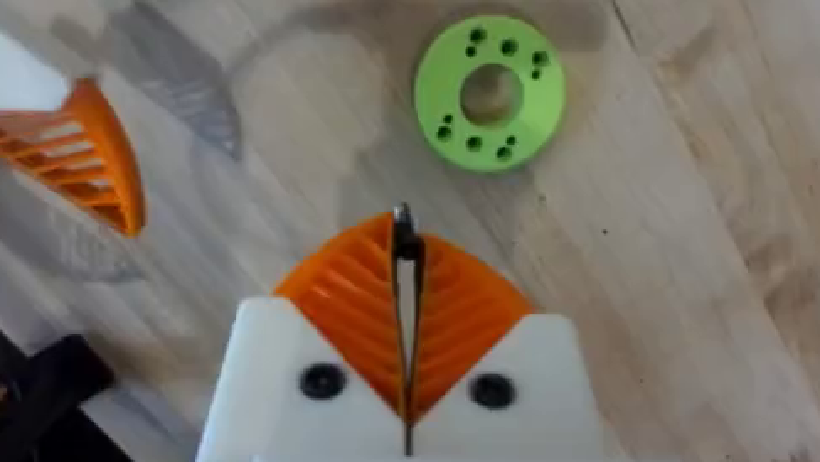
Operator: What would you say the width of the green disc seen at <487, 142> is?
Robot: roughly 87 millimeters
